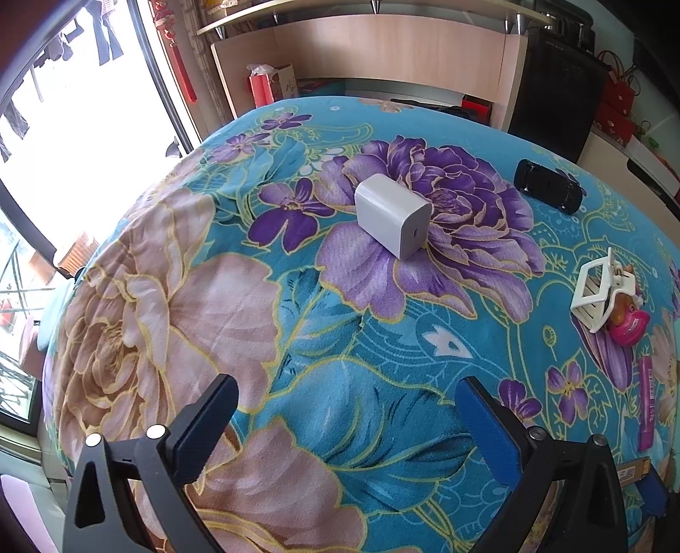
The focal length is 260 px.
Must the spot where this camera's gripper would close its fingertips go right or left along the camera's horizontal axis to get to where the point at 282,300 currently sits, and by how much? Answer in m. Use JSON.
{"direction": "left", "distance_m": 0.037}

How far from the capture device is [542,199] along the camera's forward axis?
0.183 m

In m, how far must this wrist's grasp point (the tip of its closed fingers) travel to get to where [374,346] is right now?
0.020

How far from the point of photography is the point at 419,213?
5.49 inches

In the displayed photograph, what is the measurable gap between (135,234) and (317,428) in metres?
0.232

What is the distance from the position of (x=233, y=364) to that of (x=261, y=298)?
0.044 metres

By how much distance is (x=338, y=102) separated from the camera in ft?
0.981

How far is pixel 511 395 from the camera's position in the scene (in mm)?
115

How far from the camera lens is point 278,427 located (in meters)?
0.119

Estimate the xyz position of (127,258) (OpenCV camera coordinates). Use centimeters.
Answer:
(-19.9, -3.8, 17.6)

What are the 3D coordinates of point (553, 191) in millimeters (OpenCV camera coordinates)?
(197, -102, 172)

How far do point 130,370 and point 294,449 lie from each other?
5.25 inches

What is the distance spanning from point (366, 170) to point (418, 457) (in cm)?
21.7

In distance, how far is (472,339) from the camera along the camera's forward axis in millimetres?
134

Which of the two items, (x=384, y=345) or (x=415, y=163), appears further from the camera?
(x=415, y=163)

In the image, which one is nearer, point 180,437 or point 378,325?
point 180,437

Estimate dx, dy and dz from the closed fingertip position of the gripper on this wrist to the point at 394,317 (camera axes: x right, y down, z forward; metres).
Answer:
(0.028, -0.025, 0.014)

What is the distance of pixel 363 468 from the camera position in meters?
0.106

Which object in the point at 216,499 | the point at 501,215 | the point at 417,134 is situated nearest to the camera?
the point at 216,499

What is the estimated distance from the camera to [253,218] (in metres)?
0.186

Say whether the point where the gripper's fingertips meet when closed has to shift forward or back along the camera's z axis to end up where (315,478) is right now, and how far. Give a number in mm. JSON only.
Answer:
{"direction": "back", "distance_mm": 25}

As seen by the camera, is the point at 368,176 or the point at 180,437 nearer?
the point at 180,437

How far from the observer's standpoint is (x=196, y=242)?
0.179 metres

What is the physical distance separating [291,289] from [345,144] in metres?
0.174

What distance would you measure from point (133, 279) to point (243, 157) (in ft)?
0.557

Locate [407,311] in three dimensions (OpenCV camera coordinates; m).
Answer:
(0.036, 0.006, 0.146)

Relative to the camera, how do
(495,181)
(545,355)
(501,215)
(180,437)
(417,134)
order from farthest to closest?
(417,134)
(495,181)
(501,215)
(545,355)
(180,437)
